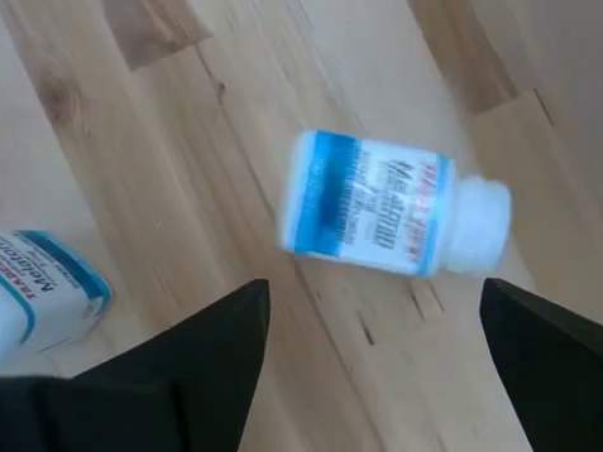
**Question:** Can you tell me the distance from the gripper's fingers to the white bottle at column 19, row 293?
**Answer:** Roughly 12.4 centimetres.

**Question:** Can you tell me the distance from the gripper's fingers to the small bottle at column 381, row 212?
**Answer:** Roughly 5.1 centimetres.

